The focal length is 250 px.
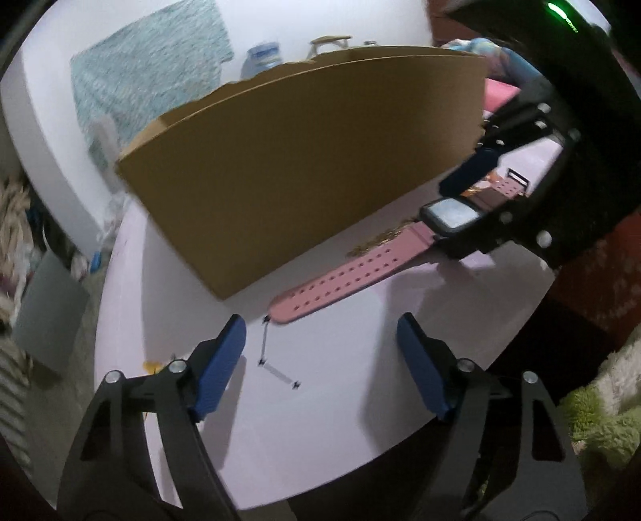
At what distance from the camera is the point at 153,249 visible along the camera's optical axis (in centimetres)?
21.8

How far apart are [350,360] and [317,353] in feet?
0.060

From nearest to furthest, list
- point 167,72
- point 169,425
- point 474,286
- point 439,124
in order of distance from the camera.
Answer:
point 169,425 < point 474,286 < point 439,124 < point 167,72

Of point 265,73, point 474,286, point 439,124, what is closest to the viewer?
point 474,286

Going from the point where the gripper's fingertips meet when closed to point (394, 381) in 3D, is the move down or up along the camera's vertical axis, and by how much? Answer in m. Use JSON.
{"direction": "down", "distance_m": 0.028}

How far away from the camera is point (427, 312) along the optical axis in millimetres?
126

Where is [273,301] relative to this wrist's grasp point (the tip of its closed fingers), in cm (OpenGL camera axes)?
(-3.1, 0.6, -1.9)

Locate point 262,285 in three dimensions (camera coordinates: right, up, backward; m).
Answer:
(-0.041, -0.021, -0.161)

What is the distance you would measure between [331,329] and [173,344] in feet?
0.363

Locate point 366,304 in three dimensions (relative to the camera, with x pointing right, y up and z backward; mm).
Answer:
(25, -29, -137)

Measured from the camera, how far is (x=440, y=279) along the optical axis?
0.137 meters

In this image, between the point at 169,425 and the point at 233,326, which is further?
the point at 233,326

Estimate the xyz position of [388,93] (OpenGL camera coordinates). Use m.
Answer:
(0.040, 0.096, -0.121)

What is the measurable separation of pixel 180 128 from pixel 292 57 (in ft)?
7.356

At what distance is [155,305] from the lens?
16.7 centimetres

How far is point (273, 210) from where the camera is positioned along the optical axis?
0.446ft

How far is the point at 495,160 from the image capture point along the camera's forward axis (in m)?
0.126

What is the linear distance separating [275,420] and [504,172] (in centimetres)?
28.1

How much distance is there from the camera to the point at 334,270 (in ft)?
0.510

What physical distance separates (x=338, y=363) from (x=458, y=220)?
115mm

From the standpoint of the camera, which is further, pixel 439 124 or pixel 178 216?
pixel 439 124

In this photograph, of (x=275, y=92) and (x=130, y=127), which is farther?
(x=130, y=127)

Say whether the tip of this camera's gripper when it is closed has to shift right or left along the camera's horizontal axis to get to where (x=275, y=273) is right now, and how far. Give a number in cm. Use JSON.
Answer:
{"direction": "left", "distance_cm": 3.2}

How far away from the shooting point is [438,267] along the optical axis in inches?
5.64

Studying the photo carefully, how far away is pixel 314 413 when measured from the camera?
102mm

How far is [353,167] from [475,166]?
0.087m

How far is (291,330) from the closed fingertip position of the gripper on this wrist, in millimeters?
20
